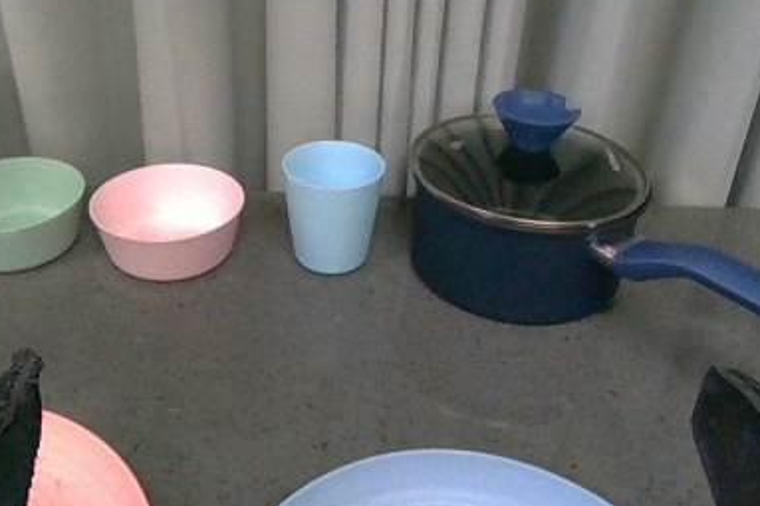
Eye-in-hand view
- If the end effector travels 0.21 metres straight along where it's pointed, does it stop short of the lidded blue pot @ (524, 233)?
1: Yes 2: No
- 1
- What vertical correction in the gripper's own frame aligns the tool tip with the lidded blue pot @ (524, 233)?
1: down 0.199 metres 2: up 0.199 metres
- 1
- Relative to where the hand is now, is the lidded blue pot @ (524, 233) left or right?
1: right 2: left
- 1
